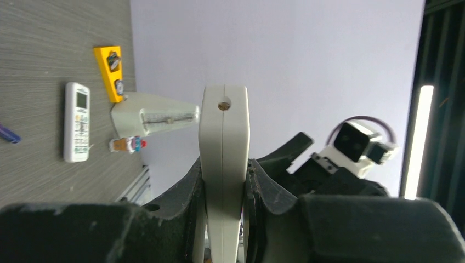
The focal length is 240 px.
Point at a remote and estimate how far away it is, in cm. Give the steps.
Location: (78, 92)
Edge pixels: (75, 162), (77, 83)
Apparent size = √((77 - 75)² + (162 - 83)²) = 79 px
Real size ≈ 13.1 cm
Depth = focal length × real size / apparent size = 240 × 13.1 / 79 = 39.8 cm
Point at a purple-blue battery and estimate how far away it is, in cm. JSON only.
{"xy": [9, 135], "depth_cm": 27.9}
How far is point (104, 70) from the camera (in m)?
0.507
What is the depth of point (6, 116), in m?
0.285
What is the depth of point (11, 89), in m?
0.292
